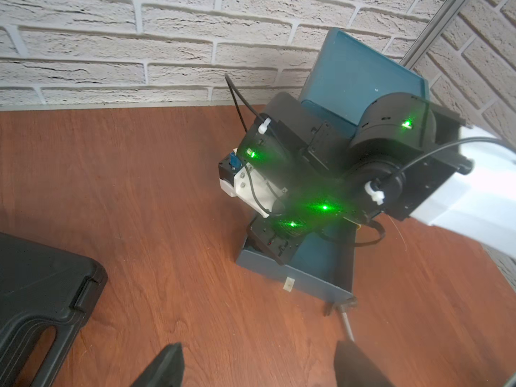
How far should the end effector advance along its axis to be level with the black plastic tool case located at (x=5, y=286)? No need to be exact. roughly 133 millimetres
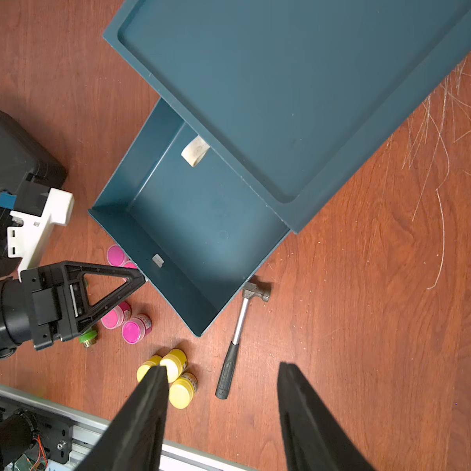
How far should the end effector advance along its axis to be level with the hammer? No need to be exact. roughly 229 millimetres
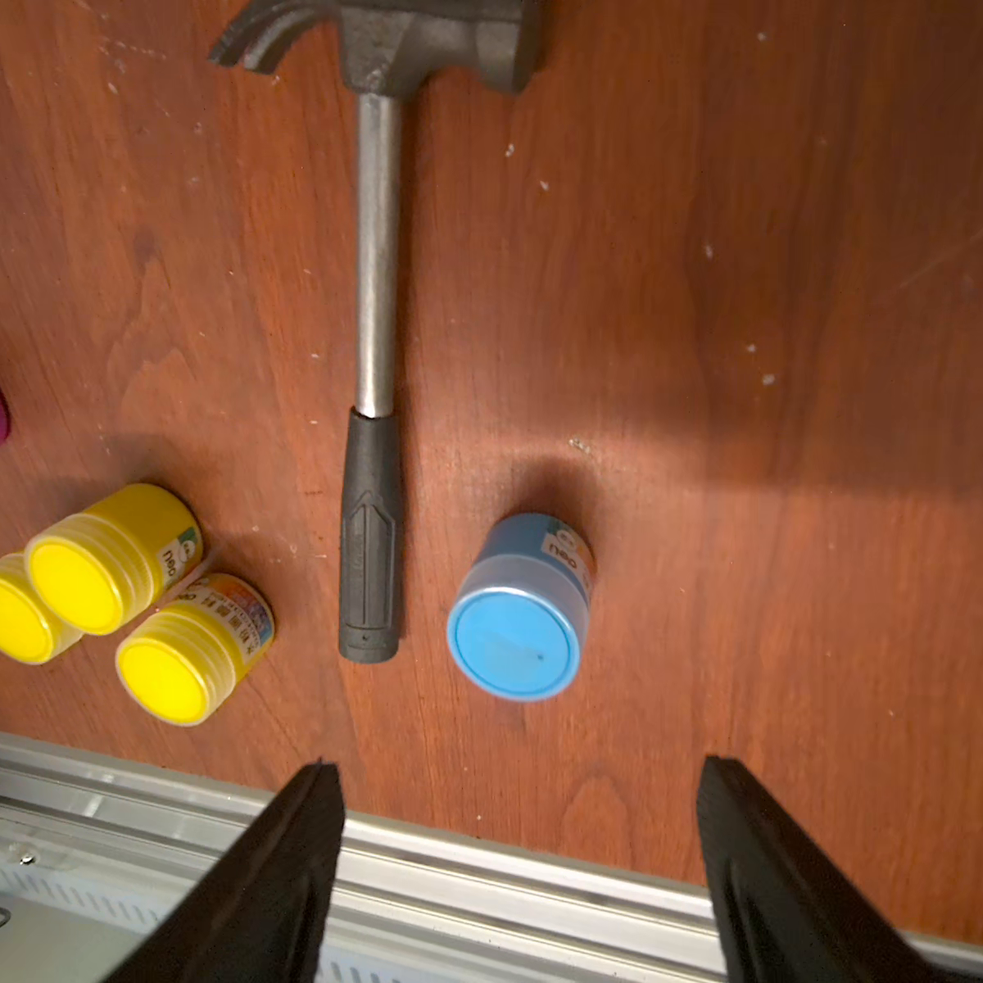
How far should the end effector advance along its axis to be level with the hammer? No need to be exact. roughly 60 millimetres
